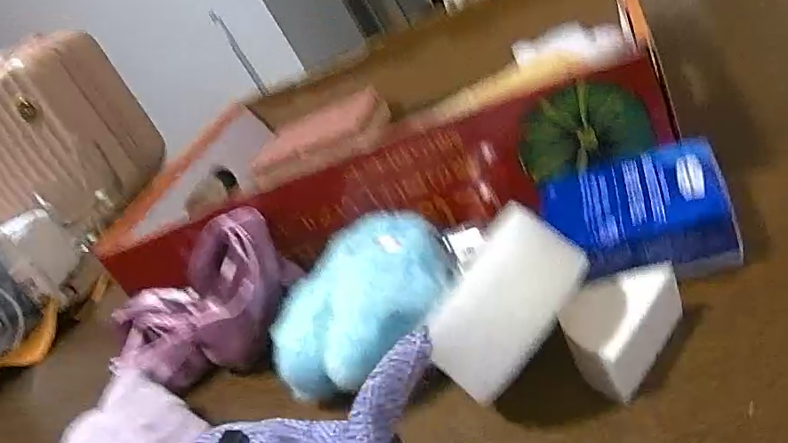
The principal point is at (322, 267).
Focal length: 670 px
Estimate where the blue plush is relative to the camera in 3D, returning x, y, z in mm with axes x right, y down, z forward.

(27, -8, 249)

